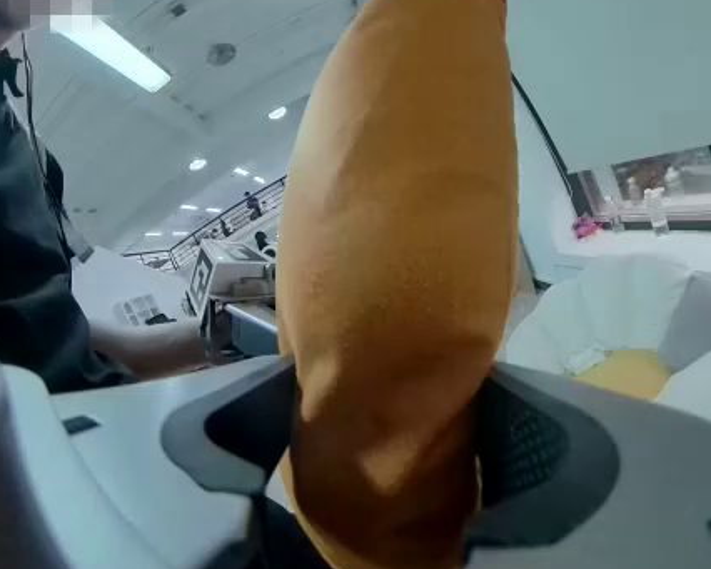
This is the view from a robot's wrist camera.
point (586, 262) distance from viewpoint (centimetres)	107.0
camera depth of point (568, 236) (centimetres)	125.5
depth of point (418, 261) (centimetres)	7.4
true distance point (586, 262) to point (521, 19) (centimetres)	140.3
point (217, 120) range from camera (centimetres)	220.0
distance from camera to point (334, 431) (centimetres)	9.3
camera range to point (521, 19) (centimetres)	66.4
